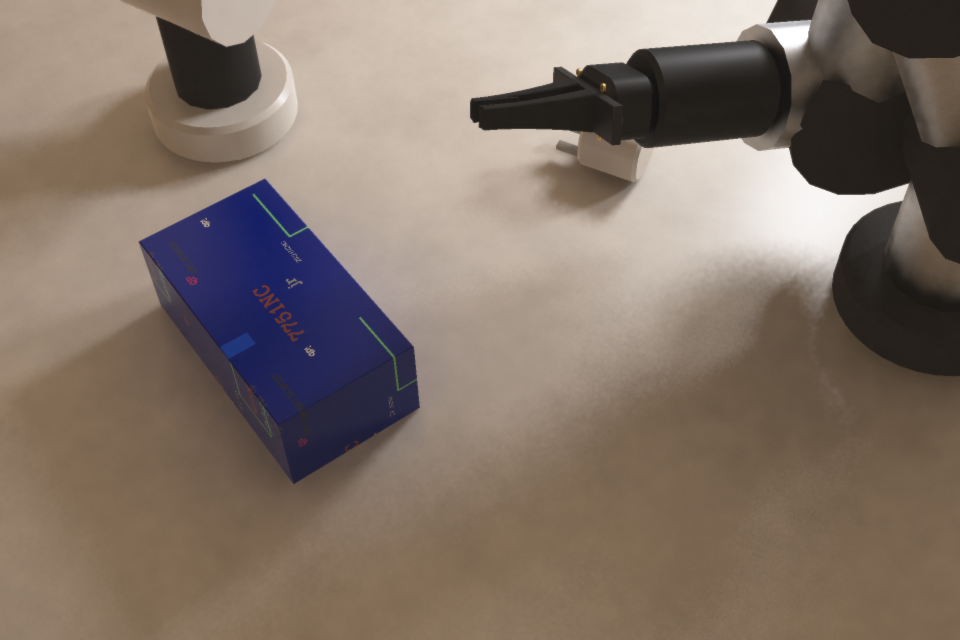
deeper object, the box at 283,328 vs the spot at 79,92: spot at 79,92
the spot at 52,122 to the box at 283,328 dist (inches): 13.2
distance the spot at 497,372 to the spot at 101,422 (inches): 9.9
lens-to-spot at 696,79 distance (inches): 27.5
distance between the spot at 79,92 and the spot at 696,79 (inches): 20.1
camera-nearest of the spot at 171,259 and the spot at 52,122: spot at 171,259
the spot at 101,422 observed depth (inches): 30.5
